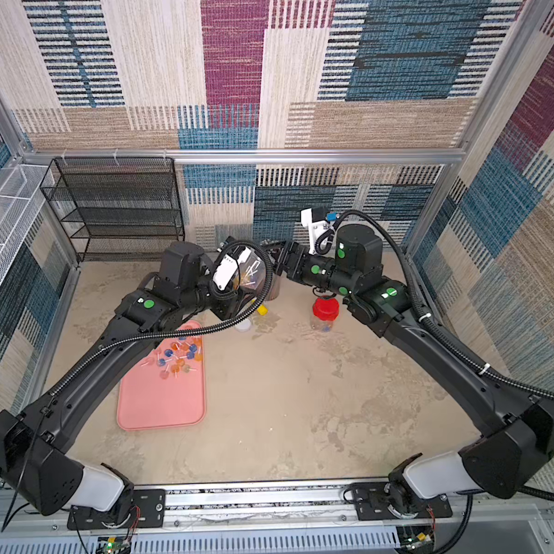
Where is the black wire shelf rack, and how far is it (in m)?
(103, 205), 1.106 m
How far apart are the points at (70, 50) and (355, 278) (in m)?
0.774
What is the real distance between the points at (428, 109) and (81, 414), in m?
1.031
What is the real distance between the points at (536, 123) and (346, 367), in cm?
69.6
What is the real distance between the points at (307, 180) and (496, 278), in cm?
55.9
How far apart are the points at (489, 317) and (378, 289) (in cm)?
56.4
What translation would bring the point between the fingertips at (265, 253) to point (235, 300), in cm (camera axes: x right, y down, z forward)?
-6.2, 9.3, -7.8
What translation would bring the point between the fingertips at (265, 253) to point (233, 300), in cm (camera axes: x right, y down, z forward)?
-6.5, 9.2, -8.0
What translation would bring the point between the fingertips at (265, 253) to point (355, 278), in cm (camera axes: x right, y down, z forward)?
12.2, 5.5, -17.0
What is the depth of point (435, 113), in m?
0.902
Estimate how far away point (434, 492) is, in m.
0.601
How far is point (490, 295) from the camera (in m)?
0.897
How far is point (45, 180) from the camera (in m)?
0.884
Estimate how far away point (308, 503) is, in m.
0.771
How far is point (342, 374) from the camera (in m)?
0.948
